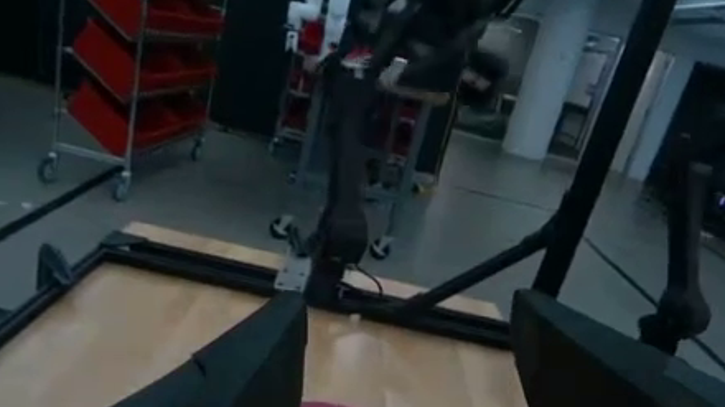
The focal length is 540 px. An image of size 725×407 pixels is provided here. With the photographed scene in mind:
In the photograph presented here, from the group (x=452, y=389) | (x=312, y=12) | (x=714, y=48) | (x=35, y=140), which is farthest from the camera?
(x=714, y=48)

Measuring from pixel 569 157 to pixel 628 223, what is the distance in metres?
1.134

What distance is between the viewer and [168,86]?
3.227 meters

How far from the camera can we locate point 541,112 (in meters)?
5.798

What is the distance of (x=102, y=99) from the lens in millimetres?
3007

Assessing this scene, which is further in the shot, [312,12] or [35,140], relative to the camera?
[35,140]

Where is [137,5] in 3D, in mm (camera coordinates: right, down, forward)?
(-1152, -1012, 2768)

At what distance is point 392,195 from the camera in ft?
12.618

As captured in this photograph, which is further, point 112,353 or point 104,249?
point 104,249

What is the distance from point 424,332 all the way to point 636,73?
530mm

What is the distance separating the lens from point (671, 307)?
2.917ft

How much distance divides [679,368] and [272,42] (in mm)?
4534

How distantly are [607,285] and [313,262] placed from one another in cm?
324.4

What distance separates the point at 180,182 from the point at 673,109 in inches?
195.88

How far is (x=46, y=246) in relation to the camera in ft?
2.591

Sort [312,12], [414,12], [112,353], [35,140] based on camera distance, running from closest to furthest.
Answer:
[414,12], [112,353], [312,12], [35,140]

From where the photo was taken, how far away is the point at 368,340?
840 millimetres

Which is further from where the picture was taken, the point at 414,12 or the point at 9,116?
the point at 9,116

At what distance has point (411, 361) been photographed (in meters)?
0.812

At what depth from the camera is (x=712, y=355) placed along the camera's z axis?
10.600ft

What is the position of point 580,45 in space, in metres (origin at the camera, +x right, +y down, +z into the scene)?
(2.291, -1.656, 5.610)

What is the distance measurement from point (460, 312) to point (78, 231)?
2.190m

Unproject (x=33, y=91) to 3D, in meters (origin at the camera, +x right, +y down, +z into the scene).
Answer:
(-2.867, -0.975, 4.685)
